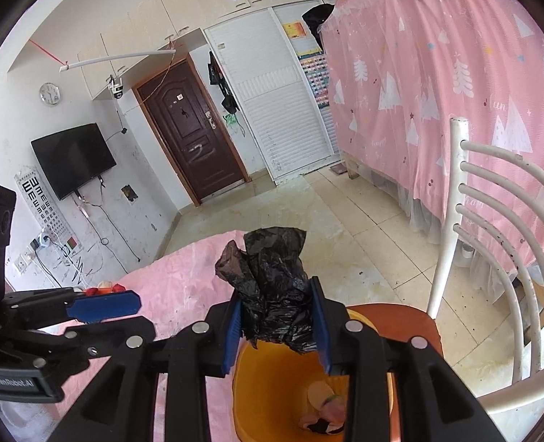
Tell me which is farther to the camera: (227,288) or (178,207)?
(178,207)

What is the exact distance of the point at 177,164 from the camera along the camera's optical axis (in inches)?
111.09

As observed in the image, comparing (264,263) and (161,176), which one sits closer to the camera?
(264,263)

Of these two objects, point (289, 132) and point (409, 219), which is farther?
point (289, 132)

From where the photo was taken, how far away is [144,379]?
0.164ft

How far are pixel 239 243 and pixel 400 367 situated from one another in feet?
1.16

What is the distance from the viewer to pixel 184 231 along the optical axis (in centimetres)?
256.9

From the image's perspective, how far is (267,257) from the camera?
4.02 inches

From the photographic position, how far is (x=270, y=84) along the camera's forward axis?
2.00 meters

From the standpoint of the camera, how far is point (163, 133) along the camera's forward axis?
8.594ft

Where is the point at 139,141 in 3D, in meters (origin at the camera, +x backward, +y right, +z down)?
(-2.536, -1.828, -1.121)

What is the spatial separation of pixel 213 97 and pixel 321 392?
3.01 metres

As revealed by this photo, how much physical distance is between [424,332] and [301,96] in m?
2.35

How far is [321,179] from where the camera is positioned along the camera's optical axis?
223.6 cm

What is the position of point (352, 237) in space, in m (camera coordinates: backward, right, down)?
(-1.359, 0.520, 0.103)

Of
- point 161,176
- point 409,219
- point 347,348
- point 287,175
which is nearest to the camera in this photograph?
point 347,348

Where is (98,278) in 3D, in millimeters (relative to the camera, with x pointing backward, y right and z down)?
(-1247, -1307, 413)

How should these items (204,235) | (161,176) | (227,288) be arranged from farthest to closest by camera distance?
1. (161,176)
2. (204,235)
3. (227,288)

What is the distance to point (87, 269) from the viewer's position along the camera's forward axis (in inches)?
46.14

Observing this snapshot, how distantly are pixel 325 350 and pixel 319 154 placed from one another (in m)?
2.56

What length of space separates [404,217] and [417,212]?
232mm

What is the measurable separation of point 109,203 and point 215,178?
5.219 feet

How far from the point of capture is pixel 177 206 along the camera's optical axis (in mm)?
3094
